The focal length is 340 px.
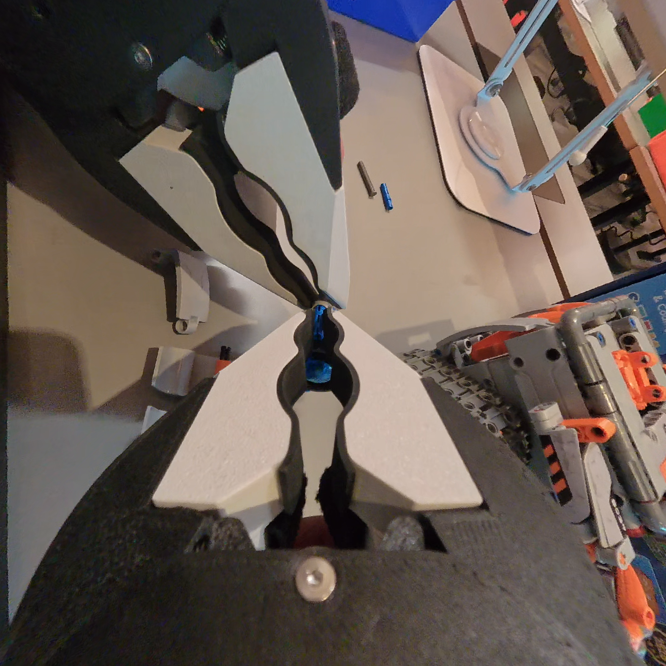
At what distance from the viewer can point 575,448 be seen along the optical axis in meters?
0.138

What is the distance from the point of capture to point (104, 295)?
16.0cm

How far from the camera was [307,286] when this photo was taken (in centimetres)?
15.7

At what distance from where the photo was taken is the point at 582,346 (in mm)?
147

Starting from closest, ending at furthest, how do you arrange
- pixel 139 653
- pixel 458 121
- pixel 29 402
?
pixel 139 653, pixel 29 402, pixel 458 121

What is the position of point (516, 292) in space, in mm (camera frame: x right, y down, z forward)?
(191, -42, 367)

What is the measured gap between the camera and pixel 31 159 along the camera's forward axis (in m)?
0.161

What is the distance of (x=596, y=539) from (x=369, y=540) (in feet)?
0.314

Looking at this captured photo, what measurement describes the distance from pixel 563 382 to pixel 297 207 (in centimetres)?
13.5

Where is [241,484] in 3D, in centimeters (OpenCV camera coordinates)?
(-1.8, 3.0, 6.4)

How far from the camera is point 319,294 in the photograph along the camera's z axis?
0.154 metres

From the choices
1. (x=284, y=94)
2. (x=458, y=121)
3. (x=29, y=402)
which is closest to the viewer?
(x=284, y=94)

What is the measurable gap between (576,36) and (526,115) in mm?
1435

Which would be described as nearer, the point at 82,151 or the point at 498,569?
the point at 498,569

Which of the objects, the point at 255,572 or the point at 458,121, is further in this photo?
the point at 458,121

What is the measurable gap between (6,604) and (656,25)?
1.592 feet

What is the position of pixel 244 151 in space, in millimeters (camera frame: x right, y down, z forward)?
(-28, -57, 108)

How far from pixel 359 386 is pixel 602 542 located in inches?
4.95

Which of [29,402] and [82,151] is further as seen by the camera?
[29,402]

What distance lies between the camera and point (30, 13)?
83mm

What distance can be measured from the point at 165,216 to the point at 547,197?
20.75 inches

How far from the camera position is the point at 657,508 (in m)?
0.138

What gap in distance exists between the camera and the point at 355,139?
301 mm
